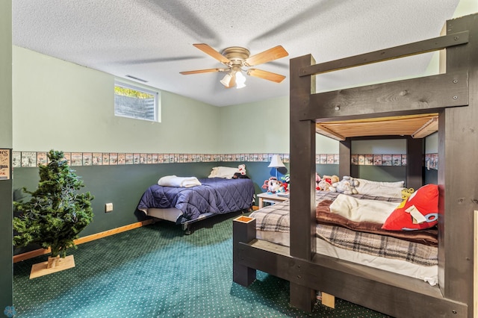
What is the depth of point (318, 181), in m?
3.62
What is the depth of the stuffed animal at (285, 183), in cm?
397.7
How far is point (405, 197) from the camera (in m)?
2.63
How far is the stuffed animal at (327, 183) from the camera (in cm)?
340.2
